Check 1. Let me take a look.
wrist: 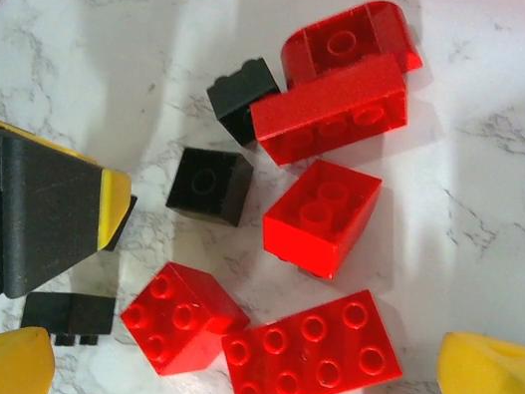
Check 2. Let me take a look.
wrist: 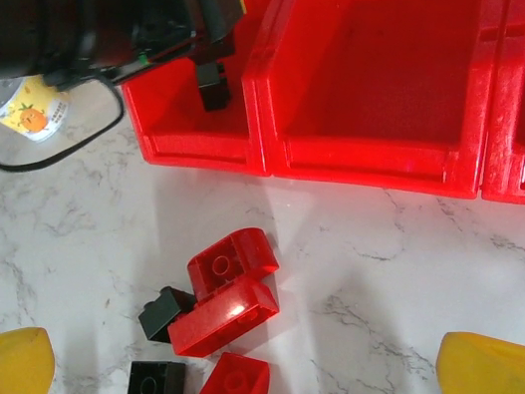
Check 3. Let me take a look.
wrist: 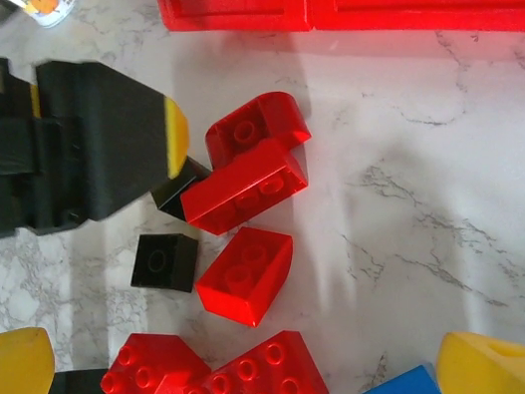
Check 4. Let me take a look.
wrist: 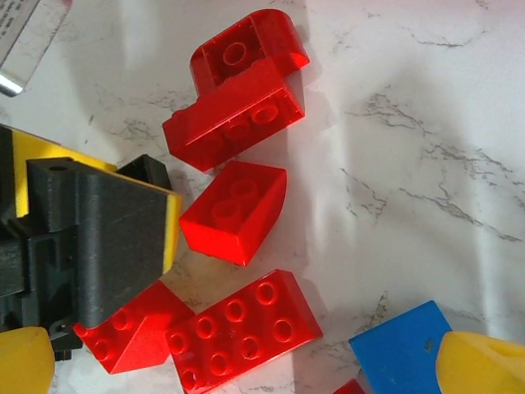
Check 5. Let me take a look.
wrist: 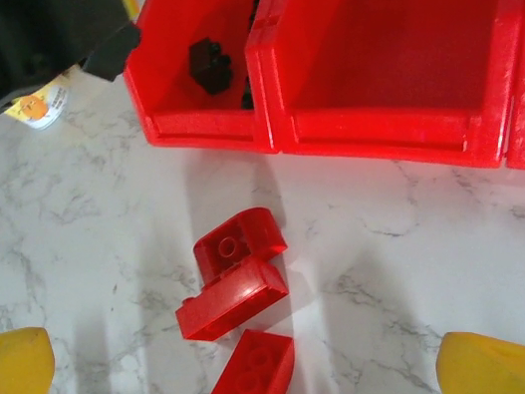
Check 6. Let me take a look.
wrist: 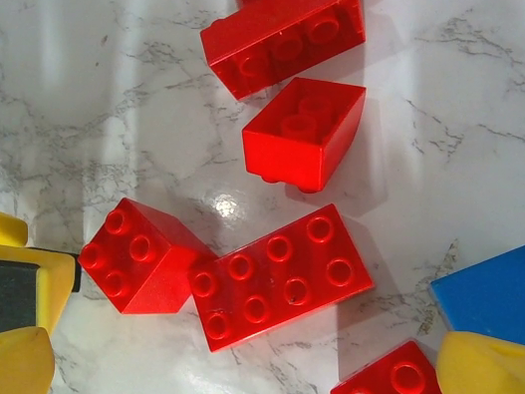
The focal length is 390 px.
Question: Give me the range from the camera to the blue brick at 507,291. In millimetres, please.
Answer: ~106 millimeters

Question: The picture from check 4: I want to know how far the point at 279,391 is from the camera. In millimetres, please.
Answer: ~171 millimeters

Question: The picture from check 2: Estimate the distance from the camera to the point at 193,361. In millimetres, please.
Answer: ~263 millimeters

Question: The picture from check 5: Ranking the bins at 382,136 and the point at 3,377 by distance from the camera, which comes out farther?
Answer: The bins at 382,136

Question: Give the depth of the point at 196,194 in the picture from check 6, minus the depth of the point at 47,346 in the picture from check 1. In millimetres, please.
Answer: 94 millimeters

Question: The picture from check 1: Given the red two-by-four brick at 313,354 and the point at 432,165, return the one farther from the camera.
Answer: The point at 432,165

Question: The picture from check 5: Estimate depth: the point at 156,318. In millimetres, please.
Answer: ~285 millimeters

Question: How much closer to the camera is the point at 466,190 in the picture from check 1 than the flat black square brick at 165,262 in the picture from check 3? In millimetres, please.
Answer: 57 millimeters

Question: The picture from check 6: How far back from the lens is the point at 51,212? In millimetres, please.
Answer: ~212 millimeters

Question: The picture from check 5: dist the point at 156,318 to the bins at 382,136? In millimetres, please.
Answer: ~201 millimeters

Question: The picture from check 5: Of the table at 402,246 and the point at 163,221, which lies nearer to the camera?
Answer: The table at 402,246

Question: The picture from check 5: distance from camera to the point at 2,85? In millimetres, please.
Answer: ~125 millimeters

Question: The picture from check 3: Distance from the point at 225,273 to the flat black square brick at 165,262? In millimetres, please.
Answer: ~45 millimeters

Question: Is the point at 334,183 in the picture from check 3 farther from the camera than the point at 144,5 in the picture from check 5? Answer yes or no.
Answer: No

